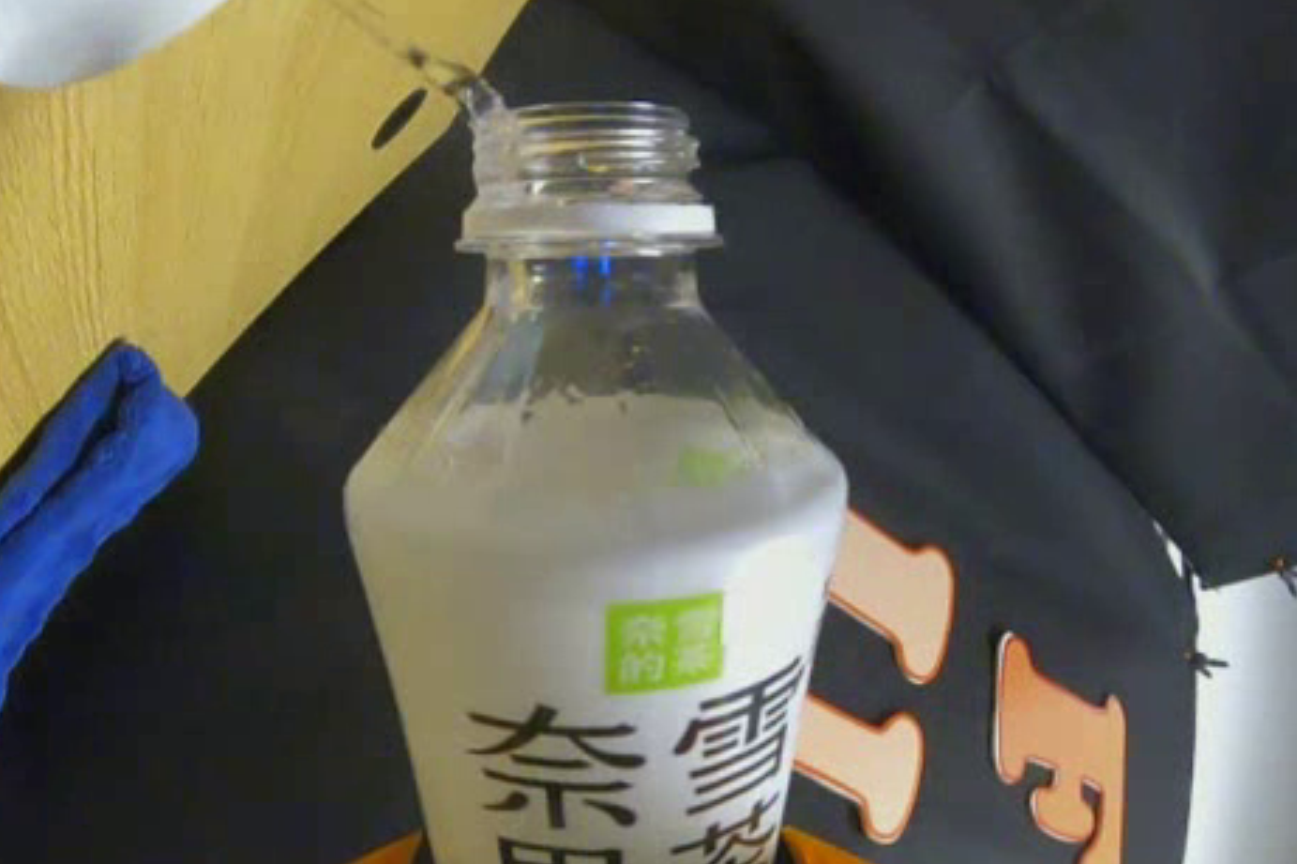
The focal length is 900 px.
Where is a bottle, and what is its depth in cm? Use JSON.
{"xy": [595, 499], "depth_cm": 8.1}
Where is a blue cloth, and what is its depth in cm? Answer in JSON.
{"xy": [119, 437], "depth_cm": 38.1}
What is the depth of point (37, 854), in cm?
37.5
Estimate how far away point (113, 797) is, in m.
0.412
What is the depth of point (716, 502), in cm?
8.3
